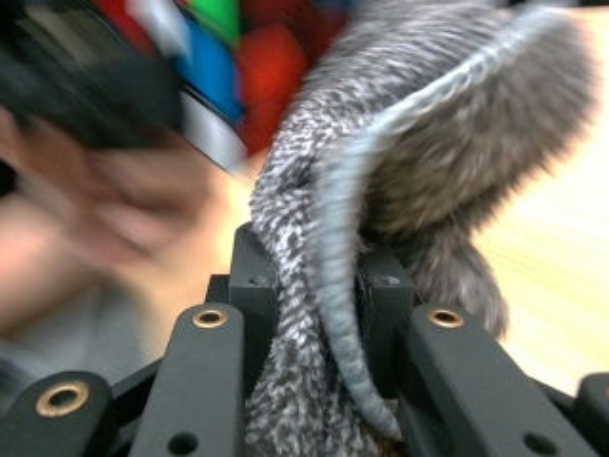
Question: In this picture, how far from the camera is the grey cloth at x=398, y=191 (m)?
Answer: 0.086 meters

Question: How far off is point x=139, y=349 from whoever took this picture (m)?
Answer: 0.281 meters

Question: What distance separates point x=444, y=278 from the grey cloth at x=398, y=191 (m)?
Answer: 0.026 meters

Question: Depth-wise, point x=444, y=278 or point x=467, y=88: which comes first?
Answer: point x=467, y=88

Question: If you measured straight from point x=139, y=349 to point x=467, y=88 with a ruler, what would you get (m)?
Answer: 0.273 meters

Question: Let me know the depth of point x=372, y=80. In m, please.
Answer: 0.083 meters

